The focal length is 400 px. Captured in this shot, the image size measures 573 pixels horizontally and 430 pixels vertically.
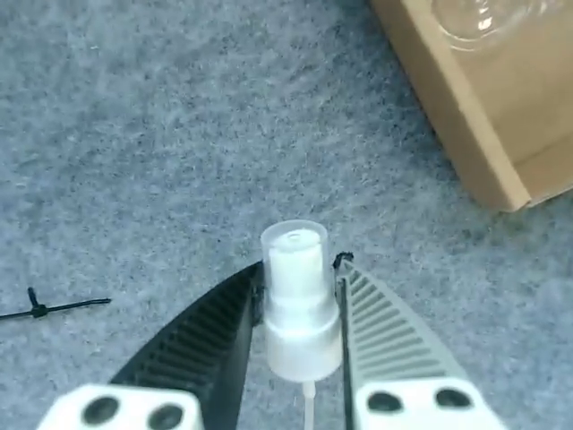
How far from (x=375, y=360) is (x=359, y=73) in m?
0.106

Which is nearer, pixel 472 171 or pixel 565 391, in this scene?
pixel 472 171

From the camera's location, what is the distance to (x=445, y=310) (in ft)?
0.547

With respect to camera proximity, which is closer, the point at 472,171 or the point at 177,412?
the point at 177,412

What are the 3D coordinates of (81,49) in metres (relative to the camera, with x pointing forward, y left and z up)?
(0.161, 0.081, 0.065)

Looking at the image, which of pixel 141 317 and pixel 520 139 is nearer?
pixel 520 139

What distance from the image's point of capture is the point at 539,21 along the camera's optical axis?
14.2cm

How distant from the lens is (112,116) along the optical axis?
0.165 metres

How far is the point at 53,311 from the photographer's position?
0.182 meters

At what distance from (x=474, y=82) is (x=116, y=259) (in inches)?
6.30

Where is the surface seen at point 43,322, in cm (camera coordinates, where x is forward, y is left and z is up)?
(18.6, 11.1, -5.0)

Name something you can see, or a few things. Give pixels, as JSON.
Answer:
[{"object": "black cable tie", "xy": [54, 307]}]

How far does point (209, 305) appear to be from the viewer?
112 mm

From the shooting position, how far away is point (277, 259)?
0.379 feet

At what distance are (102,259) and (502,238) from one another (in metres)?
0.166

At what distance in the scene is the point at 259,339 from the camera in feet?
0.583

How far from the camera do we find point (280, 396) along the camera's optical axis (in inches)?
7.16

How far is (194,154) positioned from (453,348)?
0.134m
